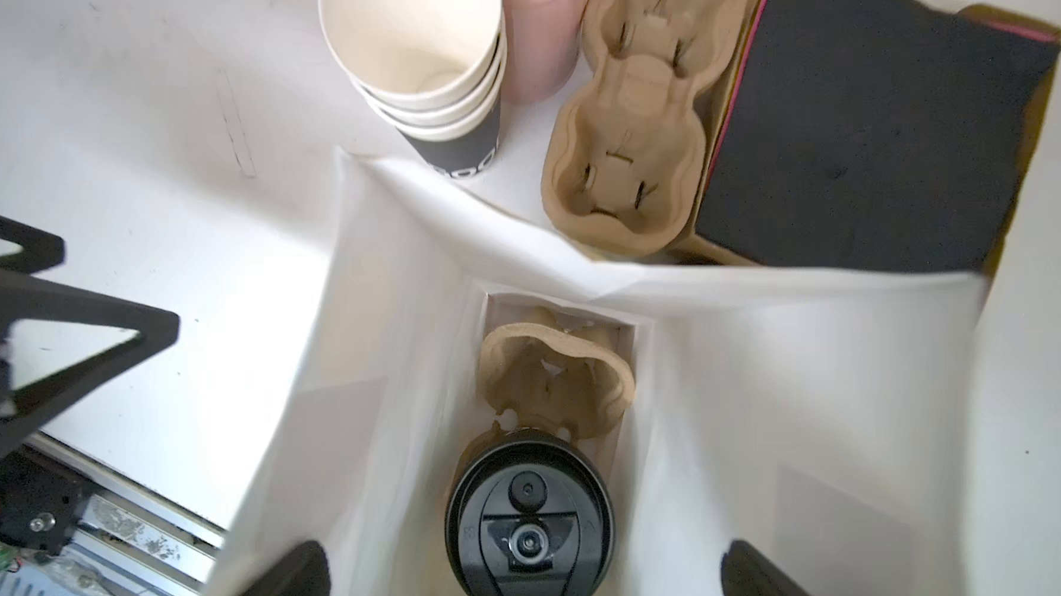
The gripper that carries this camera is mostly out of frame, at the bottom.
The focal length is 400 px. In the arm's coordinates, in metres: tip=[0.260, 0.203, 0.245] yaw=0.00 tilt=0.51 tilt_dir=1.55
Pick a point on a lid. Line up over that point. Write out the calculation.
Lid: pixel (530, 533)
Going straight down, the gripper lands at: (520, 473)
Error right in the picture ≈ 0.005 m
Error up in the picture ≈ -0.024 m
Picture right, in the arm's axes = (cos(yaw), sin(yaw)) = (cos(0.00), sin(0.00)) = (1.000, 0.000)
Picture up, in the arm's axes = (-sin(yaw), cos(yaw)) = (0.000, 1.000)
Move = error right × picture right + error up × picture up = 0.005 × (1.000, 0.000) + (-0.024) × (0.000, 1.000) = (0.005, -0.024) m
New position = tip + move = (0.260, 0.203) + (0.005, -0.024) = (0.265, 0.179) m
Length of the move = √(0.005² + (-0.024)²) = 0.025 m
Lined up before the move (within 0.02 m)? 0.025 ≥ 0.02, so no
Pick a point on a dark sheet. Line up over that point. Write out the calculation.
Dark sheet: pixel (866, 132)
Going straight down, the gripper lands at: (520, 473)
Error right in the picture ≈ 0.245 m
Error up in the picture ≈ 0.199 m
Picture right, in the arm's axes = (cos(yaw), sin(yaw)) = (cos(0.00), sin(0.00)) = (1.000, 0.000)
Picture up, in the arm's axes = (-sin(yaw), cos(yaw)) = (0.000, 1.000)
Move = error right × picture right + error up × picture up = 0.245 × (1.000, 0.000) + 0.199 × (0.000, 1.000) = (0.245, 0.199) m
New position = tip + move = (0.260, 0.203) + (0.245, 0.199) = (0.505, 0.402) m
Length of the move = √(0.245² + 0.199²) = 0.316 m
Lined up before the move (within 0.02 m)? 0.316 ≥ 0.02, so no
